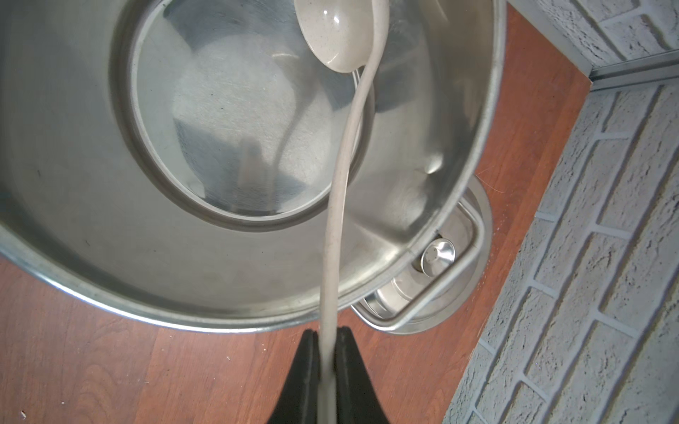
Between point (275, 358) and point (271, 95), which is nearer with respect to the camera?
point (271, 95)

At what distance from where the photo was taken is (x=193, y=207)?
250 mm

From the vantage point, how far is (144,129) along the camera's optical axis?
22.7cm

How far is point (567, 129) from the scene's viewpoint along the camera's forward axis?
409mm

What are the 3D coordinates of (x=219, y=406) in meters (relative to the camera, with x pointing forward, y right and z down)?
(0.322, -0.152, 0.249)

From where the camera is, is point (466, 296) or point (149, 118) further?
point (466, 296)

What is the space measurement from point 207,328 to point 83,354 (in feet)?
0.880

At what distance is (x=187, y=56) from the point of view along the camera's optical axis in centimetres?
22.6

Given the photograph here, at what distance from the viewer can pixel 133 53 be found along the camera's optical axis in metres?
0.212

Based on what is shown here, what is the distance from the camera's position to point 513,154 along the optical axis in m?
0.386

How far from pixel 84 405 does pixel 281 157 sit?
0.349 metres

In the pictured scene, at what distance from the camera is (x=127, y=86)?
0.215m

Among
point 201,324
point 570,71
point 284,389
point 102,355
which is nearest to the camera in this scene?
point 284,389

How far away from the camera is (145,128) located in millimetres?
227

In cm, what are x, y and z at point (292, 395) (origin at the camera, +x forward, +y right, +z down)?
(6.4, -1.0, 4.7)

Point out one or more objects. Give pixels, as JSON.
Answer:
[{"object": "cream spoon", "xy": [343, 165]}]

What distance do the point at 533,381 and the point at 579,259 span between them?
0.671ft

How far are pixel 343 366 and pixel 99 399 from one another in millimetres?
376
